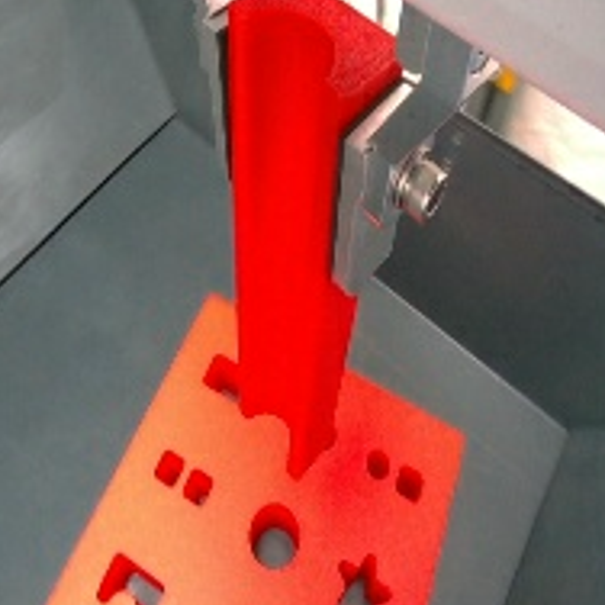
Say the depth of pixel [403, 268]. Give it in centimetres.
Approximately 49.1 cm.

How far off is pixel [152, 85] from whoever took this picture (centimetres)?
Somewhere near 58.0 cm.

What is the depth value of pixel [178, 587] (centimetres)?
It's about 33.6 cm away.

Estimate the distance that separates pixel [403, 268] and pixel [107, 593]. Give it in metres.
I get 0.329 m.

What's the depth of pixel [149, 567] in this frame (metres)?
It's about 0.340 m away.

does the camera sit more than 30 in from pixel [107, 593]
no

